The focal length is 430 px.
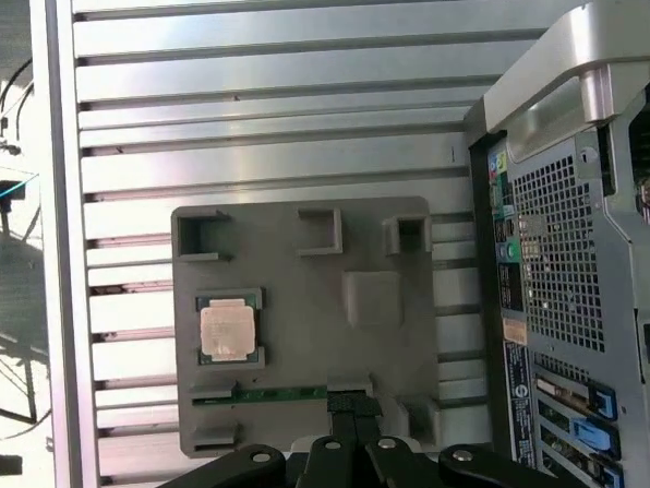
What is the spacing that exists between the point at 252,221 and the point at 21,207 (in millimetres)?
1140

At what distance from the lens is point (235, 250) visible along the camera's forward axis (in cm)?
36.2

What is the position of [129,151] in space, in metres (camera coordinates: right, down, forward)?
(-0.170, -0.080, 0.373)

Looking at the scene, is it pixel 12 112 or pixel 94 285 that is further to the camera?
pixel 12 112

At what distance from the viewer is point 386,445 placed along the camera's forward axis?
0.365ft

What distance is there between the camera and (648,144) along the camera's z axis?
1.183 feet

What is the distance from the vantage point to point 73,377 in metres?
0.362

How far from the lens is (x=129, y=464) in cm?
35.9

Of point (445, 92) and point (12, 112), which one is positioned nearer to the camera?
point (445, 92)

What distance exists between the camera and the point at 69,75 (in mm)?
372

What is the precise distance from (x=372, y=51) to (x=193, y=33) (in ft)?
0.518

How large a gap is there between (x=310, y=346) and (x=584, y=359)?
0.199 meters

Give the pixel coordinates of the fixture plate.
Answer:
[307,276]

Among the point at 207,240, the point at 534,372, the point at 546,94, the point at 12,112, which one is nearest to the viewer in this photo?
the point at 546,94

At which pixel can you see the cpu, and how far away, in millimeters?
(230,332), 344 millimeters

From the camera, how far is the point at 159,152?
37.2cm

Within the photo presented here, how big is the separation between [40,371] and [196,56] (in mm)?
1158

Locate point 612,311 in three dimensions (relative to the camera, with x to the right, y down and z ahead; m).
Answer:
(0.147, 0.035, 0.219)

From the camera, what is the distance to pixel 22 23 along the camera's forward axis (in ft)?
4.003

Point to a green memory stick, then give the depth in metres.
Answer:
[278, 393], 0.347 metres
